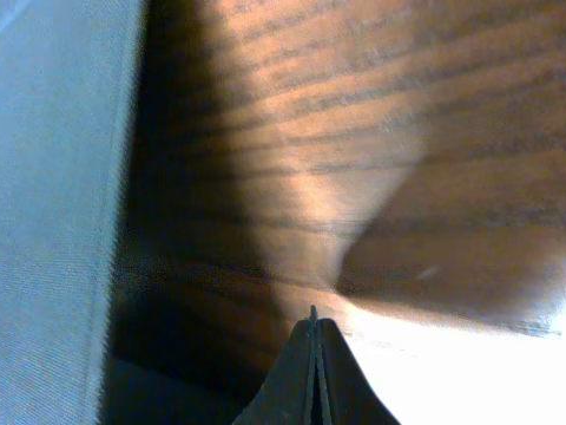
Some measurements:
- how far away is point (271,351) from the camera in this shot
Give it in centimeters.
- Its depth is about 13.6 centimeters.
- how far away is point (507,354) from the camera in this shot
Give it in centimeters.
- Its depth is about 8.3 centimeters.
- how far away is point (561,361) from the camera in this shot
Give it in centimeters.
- Its depth is about 7.6 centimeters.
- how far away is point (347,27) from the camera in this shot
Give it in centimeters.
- Its depth is about 8.1 centimeters.
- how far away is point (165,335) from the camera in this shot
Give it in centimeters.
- Its depth is about 18.0 centimeters.
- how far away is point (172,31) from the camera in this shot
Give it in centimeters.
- Its depth is about 11.3 centimeters.
